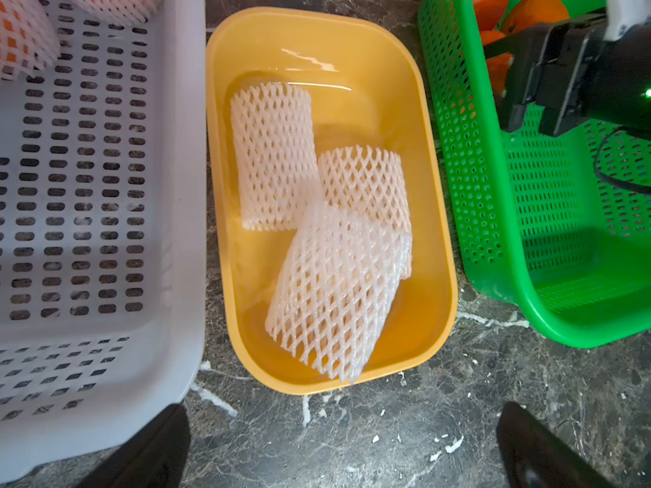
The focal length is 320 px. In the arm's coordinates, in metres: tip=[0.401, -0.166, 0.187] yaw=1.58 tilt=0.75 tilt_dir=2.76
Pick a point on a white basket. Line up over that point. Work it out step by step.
White basket: pixel (41, 381)
Where the gripper would land: (278, 362)
Offset right in the picture ≈ -0.119 m
Offset up in the picture ≈ -0.002 m
Picture right, in the arm's axes = (cos(yaw), sin(yaw)) = (cos(1.58), sin(1.58)) = (-0.009, 1.000)
Picture up, in the arm's axes = (-sin(yaw), cos(yaw)) = (-1.000, -0.009)
Move = offset right × picture right + offset up × picture up = -0.119 × (-0.009, 1.000) + (-0.002) × (-1.000, -0.009) = (0.003, -0.119) m
New position = tip + move = (0.401, -0.166) + (0.003, -0.119) = (0.404, -0.285) m
Length of the move = √(0.003² + (-0.119)²) = 0.119 m
Lined up before the move (within 0.02 m)? 0.119 ≥ 0.02, so no
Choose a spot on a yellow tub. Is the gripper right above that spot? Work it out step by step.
Yellow tub: pixel (420, 111)
Where the gripper would land: (278, 362)
Offset right in the picture ≈ 0.102 m
Offset up in the picture ≈ 0.173 m
Picture right, in the arm's axes = (cos(yaw), sin(yaw)) = (cos(1.58), sin(1.58)) = (-0.009, 1.000)
Picture up, in the arm's axes = (-sin(yaw), cos(yaw)) = (-1.000, -0.009)
Move = offset right × picture right + offset up × picture up = 0.102 × (-0.009, 1.000) + 0.173 × (-1.000, -0.009) = (-0.174, 0.100) m
New position = tip + move = (0.401, -0.166) + (-0.174, 0.100) = (0.227, -0.066) m
Length of the move = √((-0.174)² + 0.100²) = 0.201 m
Lined up (within 0.02 m)? 0.201 ≥ 0.02, so no
